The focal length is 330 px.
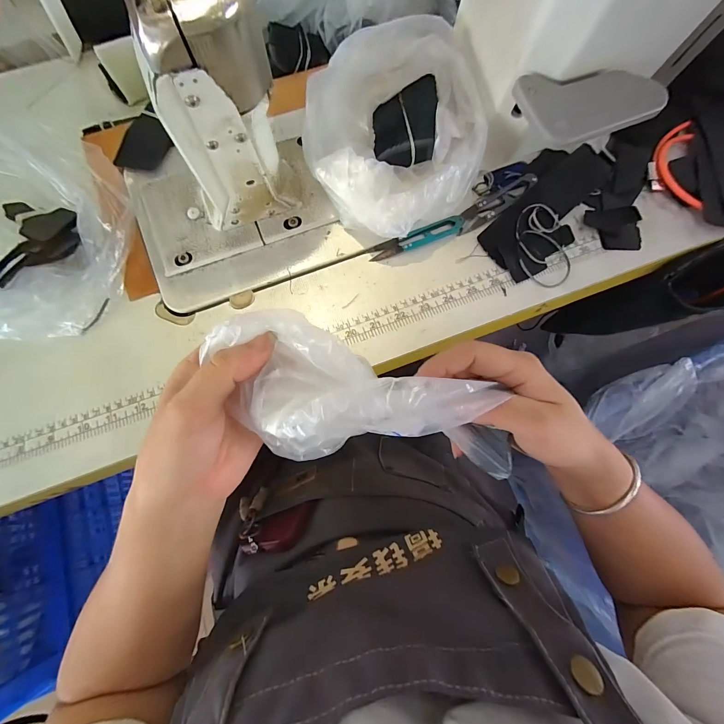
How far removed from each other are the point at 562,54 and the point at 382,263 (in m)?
0.210

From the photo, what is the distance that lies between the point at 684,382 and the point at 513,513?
0.948 ft

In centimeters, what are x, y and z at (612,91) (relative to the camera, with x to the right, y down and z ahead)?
(20.5, -22.0, 27.0)

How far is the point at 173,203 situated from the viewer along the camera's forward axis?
12.99 inches

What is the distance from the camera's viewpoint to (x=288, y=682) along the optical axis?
175 millimetres

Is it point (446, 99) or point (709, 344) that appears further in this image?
point (709, 344)

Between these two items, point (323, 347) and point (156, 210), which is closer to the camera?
point (323, 347)

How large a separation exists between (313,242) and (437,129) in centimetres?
16.0

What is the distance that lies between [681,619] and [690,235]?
343mm

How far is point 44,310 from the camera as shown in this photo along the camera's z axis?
311 mm

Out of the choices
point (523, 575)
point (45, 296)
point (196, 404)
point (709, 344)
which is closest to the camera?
point (196, 404)

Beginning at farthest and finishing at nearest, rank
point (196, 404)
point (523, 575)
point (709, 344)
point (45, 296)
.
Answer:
point (709, 344) > point (45, 296) > point (523, 575) > point (196, 404)

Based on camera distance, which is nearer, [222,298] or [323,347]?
[323,347]

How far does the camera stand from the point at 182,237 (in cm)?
32.5

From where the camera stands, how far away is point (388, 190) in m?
0.304

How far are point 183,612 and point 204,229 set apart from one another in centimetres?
32.1

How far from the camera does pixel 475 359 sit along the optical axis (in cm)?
19.3

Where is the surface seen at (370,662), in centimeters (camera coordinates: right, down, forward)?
(0.5, 15.9, 17.5)

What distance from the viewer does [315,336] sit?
170mm

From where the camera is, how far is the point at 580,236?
13.47 inches

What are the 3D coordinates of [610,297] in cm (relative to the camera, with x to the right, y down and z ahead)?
(32.3, -8.4, 42.9)

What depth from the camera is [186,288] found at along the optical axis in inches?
12.97

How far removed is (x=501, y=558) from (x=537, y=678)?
7.1 centimetres
